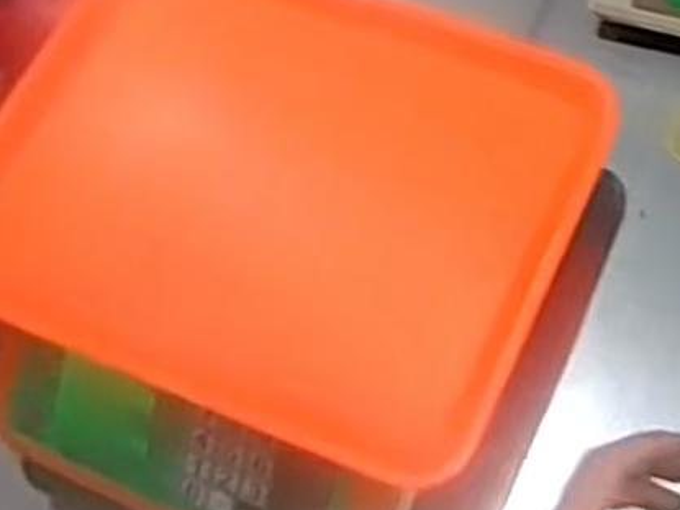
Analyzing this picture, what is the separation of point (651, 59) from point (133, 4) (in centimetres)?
34.5

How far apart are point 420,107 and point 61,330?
210 mm

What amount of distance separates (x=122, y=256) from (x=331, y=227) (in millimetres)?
105

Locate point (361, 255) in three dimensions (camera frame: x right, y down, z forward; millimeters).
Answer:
(13, -1, 622)

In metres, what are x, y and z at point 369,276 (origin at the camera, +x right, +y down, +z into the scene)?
(0.017, 0.010, 0.620)

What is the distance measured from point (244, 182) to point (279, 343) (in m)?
0.085

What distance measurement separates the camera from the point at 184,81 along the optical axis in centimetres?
64.0

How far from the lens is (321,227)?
629mm

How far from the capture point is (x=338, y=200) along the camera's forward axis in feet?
2.061

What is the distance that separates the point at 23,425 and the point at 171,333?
0.122 metres

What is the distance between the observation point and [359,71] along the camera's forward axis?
0.633 m

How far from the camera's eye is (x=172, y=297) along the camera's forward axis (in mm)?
631

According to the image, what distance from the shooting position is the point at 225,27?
0.638m

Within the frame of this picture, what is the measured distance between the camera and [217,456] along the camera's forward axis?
2.068 feet

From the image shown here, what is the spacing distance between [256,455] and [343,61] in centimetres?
20.6

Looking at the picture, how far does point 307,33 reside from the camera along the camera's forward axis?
0.635m

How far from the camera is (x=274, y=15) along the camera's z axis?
63.6 cm

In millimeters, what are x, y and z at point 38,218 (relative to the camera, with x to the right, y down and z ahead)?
(-147, -19, 635)
